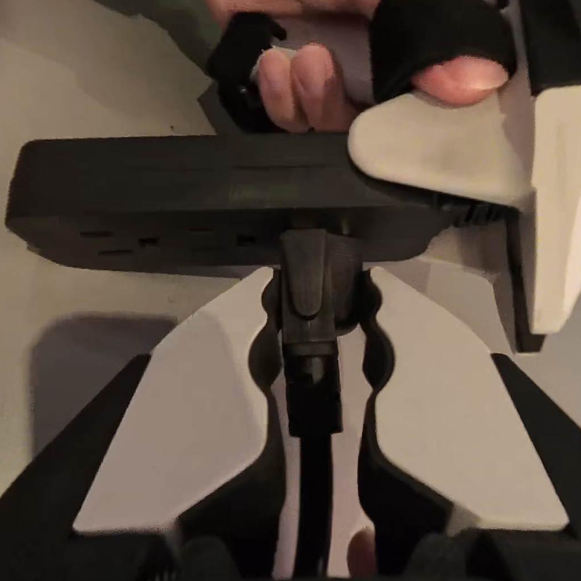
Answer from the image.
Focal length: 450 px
Operator: Next: pixel x=86, y=493 or the black power strip at x=167, y=191, which is closer to the camera? Answer in JSON.
Robot: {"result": "pixel x=86, y=493"}
Operator: Verify: pixel x=337, y=69 has smaller depth from the camera than pixel x=320, y=180. Answer in JSON.
Robot: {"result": false}
Operator: the depth at pixel x=341, y=75? Answer in m. Round it. Answer in JSON.
Robot: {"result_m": 0.15}
